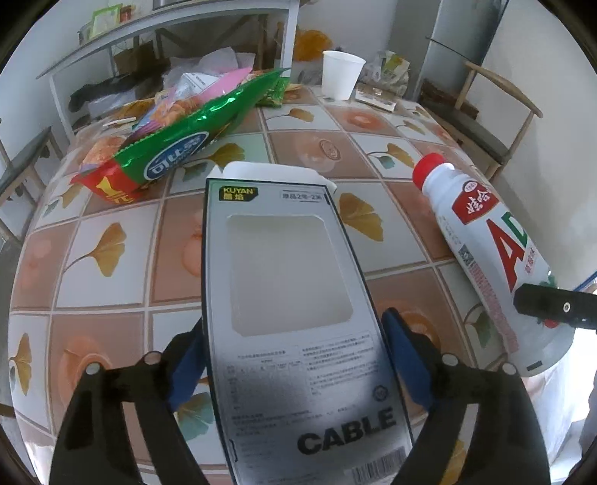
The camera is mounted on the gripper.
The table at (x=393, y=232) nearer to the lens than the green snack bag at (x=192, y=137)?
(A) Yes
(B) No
(B) No

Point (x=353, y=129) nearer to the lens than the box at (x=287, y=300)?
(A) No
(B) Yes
(A) No

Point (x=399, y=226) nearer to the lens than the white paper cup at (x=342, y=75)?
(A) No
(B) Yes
(B) Yes

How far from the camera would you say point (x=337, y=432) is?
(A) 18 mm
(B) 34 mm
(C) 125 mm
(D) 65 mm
(D) 65 mm

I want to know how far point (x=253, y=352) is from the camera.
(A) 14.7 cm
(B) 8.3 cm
(B) 8.3 cm

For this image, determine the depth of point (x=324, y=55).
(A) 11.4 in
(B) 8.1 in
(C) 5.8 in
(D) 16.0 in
(A) 11.4 in

